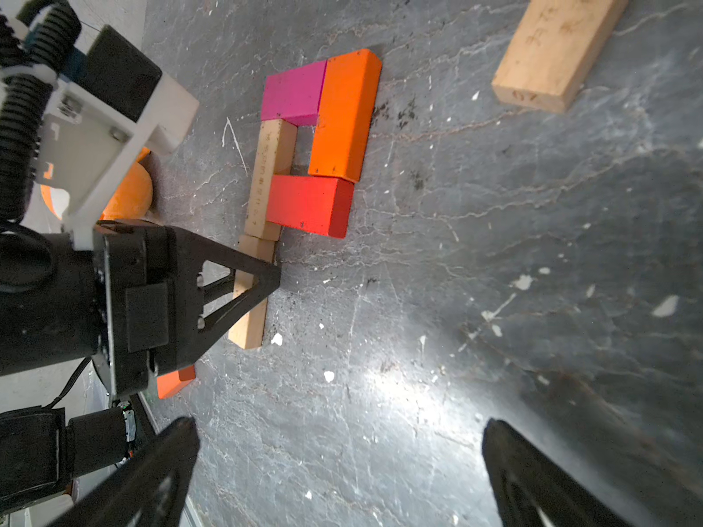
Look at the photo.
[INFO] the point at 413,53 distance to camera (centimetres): 15.0
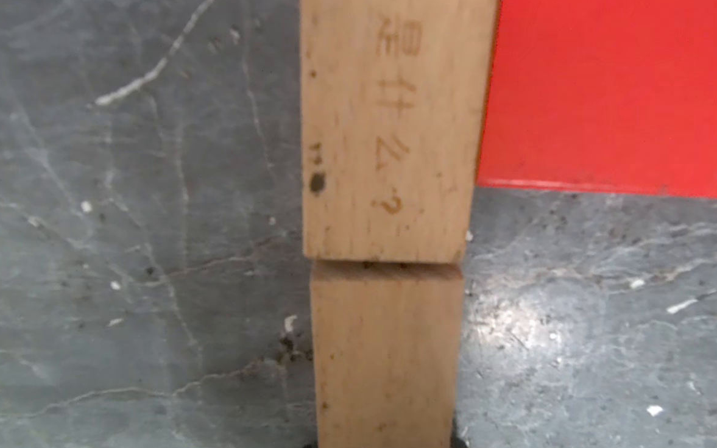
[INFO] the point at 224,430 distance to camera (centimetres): 9.1
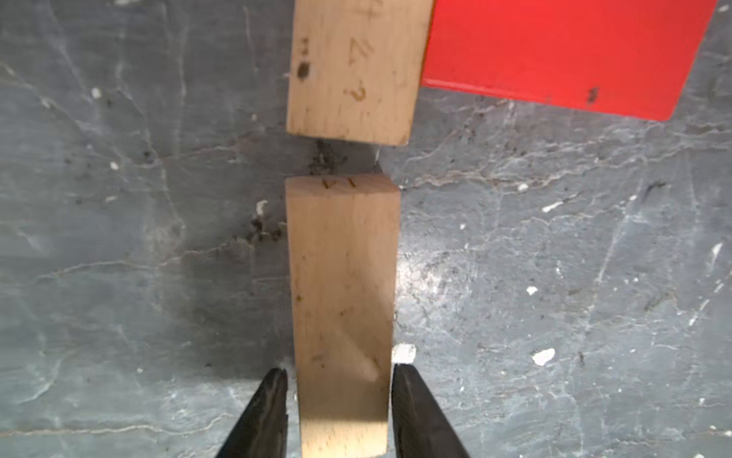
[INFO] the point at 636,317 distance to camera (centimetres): 12.7
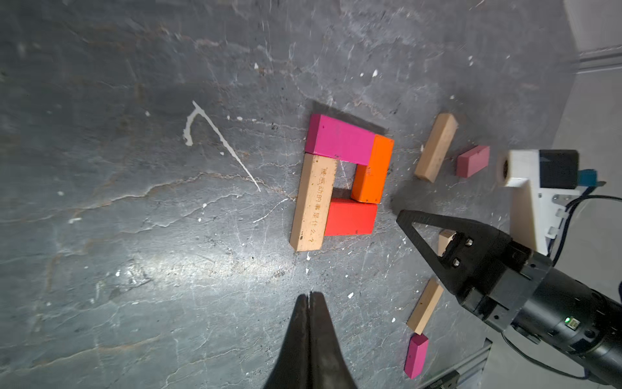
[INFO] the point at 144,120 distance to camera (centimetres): 12.2
